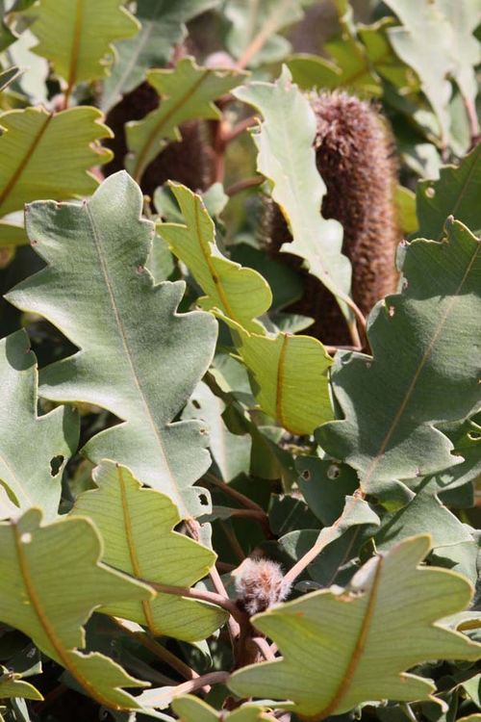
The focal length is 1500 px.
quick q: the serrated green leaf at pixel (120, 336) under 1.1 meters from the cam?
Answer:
Yes.
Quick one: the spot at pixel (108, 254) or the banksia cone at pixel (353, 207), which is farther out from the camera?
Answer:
The banksia cone at pixel (353, 207).
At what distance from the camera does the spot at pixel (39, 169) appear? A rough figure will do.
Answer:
0.56 meters.
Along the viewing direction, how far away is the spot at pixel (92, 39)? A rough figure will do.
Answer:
0.65 meters.
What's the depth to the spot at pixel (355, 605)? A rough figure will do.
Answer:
0.41 meters.
